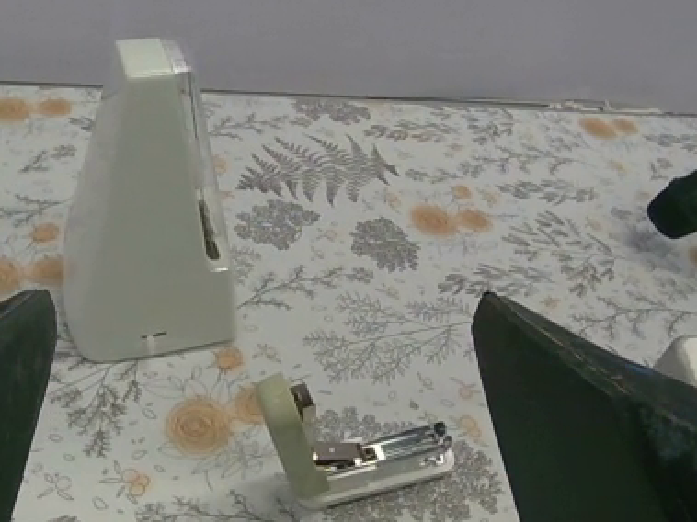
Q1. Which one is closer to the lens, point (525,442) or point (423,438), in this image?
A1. Point (525,442)

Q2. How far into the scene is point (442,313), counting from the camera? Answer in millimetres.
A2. 559mm

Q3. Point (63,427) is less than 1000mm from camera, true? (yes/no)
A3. Yes

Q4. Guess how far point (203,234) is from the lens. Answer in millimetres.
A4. 443mm

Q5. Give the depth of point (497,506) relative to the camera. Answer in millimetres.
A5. 456mm

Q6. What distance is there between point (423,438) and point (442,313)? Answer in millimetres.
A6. 136mm

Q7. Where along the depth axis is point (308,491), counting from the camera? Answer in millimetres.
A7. 400mm

